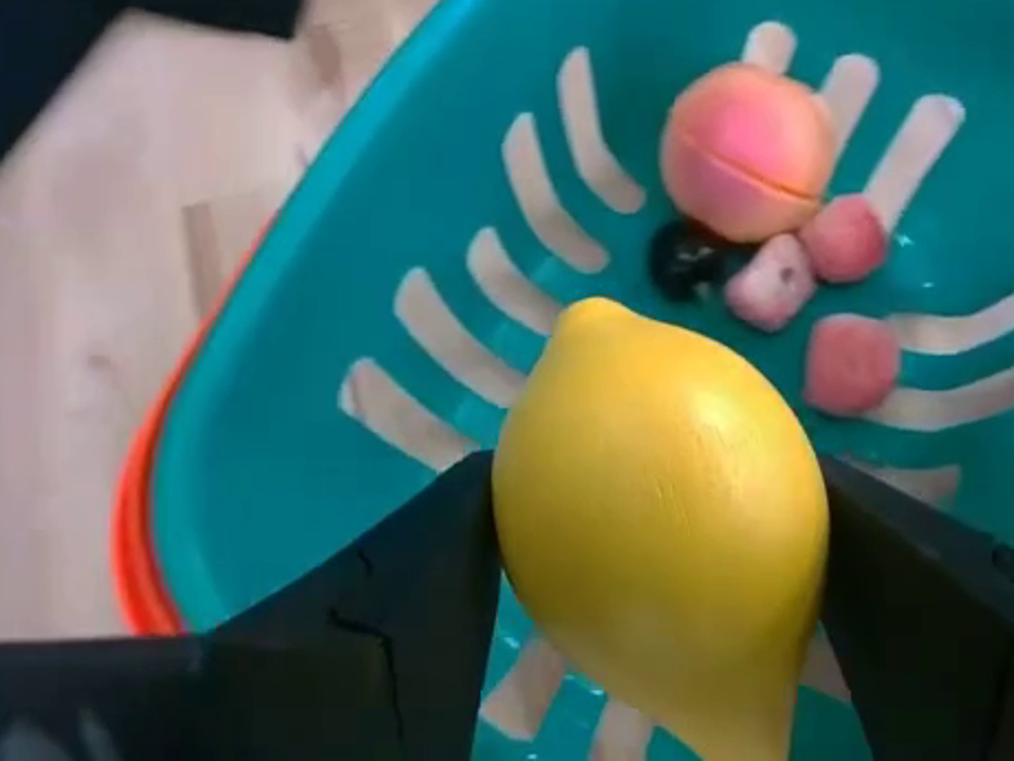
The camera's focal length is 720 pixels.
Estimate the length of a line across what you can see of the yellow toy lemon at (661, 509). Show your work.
Physical size: about 4.7 cm
Edges: (621, 697), (698, 336)
Apparent size = sqrt((698 - 621)^2 + (697 - 336)^2) = 369 px
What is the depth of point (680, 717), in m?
0.091
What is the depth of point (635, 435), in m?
0.083
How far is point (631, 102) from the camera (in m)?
0.225
